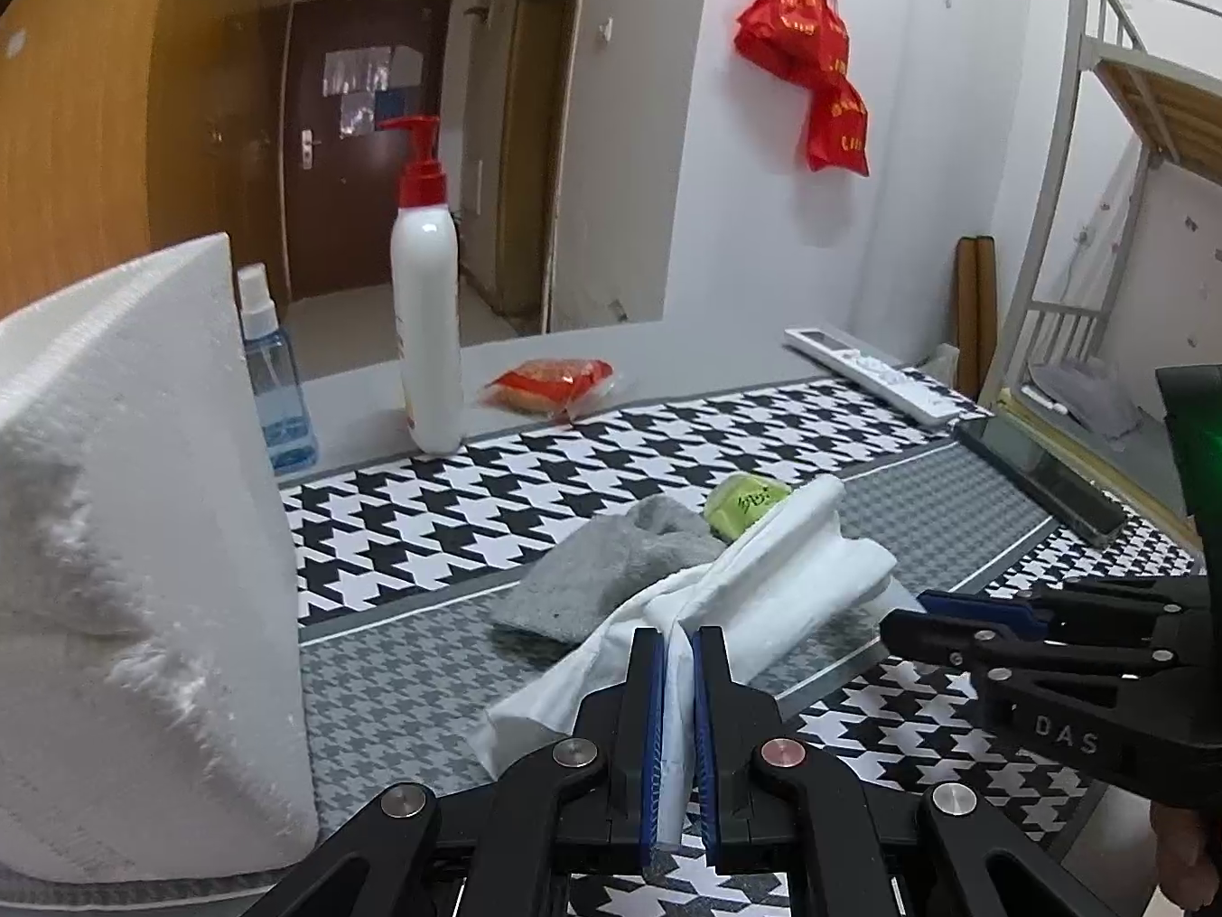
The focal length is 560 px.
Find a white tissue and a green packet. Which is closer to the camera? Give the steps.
White tissue: at (788, 574), depth: about 14.0 cm
Green packet: at (743, 496), depth: about 24.7 cm
Compare the depths: 14.0 < 24.7
Closer to the camera: white tissue
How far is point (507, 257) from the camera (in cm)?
247.5
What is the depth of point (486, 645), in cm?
21.0
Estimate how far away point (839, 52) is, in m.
1.03
